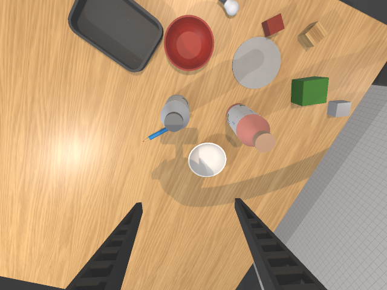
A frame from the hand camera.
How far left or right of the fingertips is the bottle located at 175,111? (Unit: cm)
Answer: Approximately 1.8 centimeters left.
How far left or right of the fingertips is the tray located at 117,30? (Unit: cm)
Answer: Approximately 12.7 centimeters left.
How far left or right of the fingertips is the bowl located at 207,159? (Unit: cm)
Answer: Approximately 5.0 centimeters right.
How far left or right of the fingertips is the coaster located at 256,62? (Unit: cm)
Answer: Approximately 14.5 centimeters right.
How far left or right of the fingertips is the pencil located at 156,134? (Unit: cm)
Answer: Approximately 6.6 centimeters left.
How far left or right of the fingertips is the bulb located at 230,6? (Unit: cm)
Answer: Approximately 8.2 centimeters right.
